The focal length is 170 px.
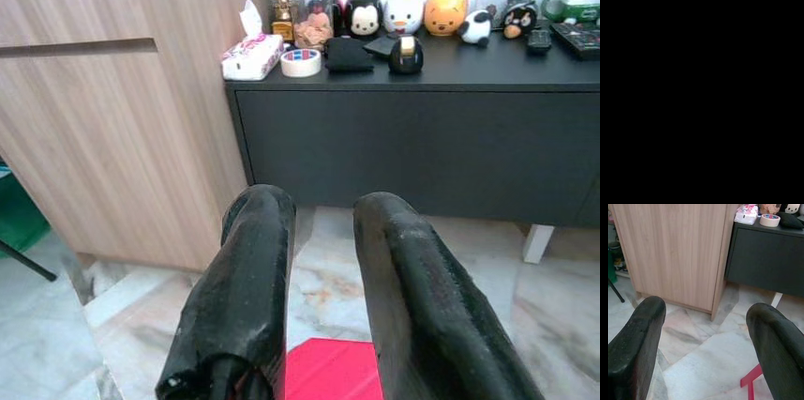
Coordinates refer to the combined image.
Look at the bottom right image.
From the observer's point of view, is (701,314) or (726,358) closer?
(726,358)

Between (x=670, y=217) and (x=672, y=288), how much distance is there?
38.9 centimetres

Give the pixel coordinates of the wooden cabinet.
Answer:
[672, 248]

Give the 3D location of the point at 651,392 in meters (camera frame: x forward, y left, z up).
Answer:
(0.724, 0.241, -0.402)

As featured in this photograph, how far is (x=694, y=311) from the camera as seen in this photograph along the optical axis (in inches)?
43.48

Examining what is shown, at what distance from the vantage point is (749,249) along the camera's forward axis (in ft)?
2.88

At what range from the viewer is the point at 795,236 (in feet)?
2.61

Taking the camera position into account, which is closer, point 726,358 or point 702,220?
point 702,220

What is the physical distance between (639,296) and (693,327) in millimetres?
446

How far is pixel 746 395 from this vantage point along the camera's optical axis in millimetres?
754

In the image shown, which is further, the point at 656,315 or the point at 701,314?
the point at 701,314

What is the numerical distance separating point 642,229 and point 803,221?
799mm

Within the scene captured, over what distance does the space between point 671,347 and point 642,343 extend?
88.4 centimetres

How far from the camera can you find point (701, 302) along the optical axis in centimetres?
98.2

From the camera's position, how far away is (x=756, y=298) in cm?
125.9

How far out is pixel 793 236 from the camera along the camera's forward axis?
79.9 cm

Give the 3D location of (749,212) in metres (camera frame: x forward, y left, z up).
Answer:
(0.794, -0.205, 0.419)

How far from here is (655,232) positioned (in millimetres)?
779
